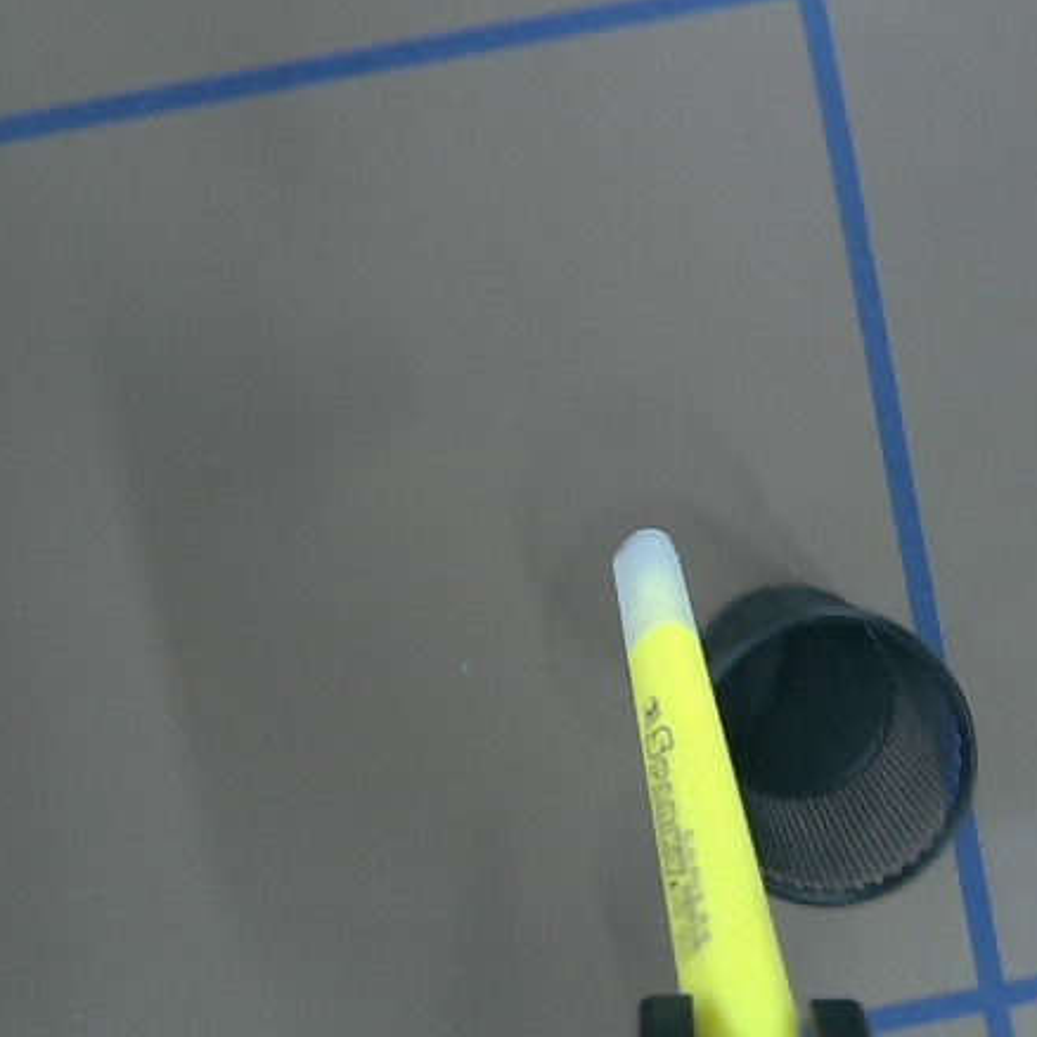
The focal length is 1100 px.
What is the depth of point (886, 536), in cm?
44.0
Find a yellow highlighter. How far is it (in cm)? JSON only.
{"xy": [730, 967], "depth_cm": 17.2}
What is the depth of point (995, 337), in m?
0.443
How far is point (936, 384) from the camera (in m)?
0.442
